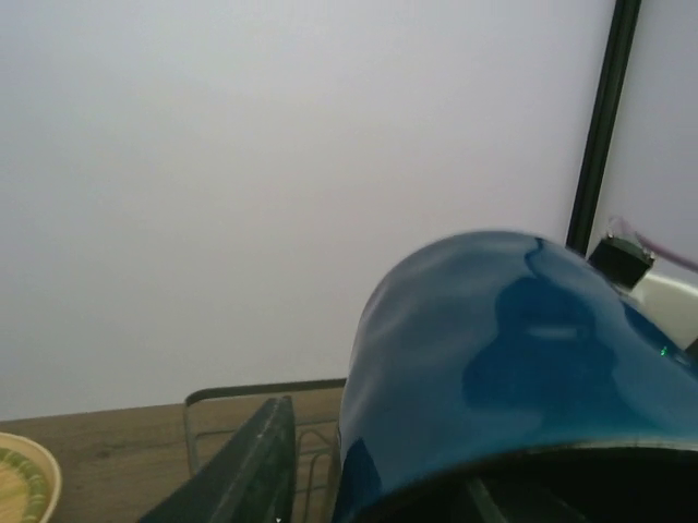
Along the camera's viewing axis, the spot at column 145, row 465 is 0.430 metres out.
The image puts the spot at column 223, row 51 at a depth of 0.485 metres.
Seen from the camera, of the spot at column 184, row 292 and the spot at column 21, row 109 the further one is the spot at column 184, row 292.
